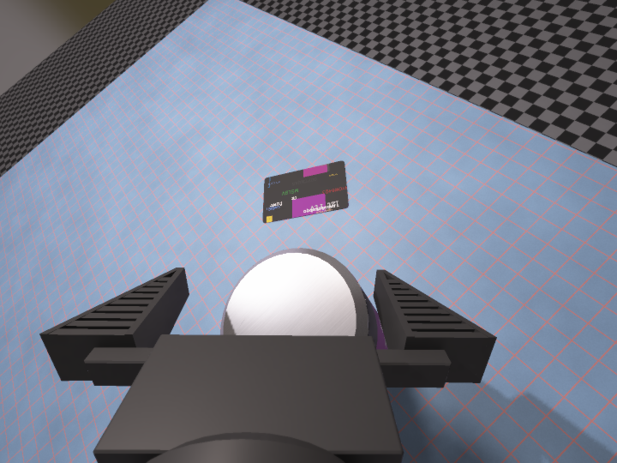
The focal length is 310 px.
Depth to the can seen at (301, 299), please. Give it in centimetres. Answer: 12.7 centimetres
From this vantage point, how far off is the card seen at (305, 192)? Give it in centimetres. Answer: 30.0 centimetres
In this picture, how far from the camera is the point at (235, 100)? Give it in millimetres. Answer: 397 millimetres
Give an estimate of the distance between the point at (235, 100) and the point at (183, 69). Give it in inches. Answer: 5.7 inches
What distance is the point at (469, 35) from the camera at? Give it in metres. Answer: 1.561 metres
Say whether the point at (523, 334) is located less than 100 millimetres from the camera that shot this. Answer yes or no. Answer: no
